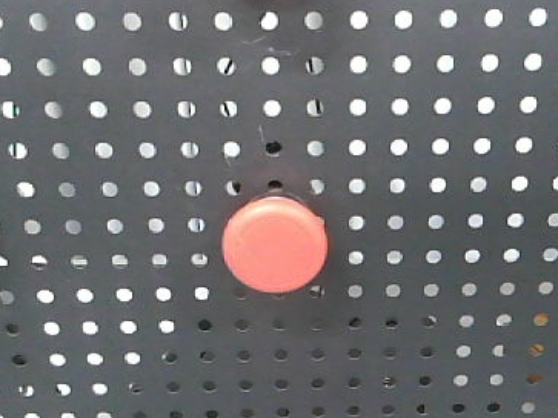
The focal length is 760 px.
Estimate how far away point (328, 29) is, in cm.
26.7
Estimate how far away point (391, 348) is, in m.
0.325
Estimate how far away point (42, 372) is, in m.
0.328
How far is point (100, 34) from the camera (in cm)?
26.5
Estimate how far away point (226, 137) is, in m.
0.282
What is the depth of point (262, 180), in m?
0.292
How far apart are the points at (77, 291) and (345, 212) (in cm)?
11.4
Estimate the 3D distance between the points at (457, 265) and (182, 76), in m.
0.130
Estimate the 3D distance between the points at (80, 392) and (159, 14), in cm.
16.9
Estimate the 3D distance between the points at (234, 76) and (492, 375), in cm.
17.0
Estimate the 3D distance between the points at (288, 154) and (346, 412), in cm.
12.5
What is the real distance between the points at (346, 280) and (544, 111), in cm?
10.2
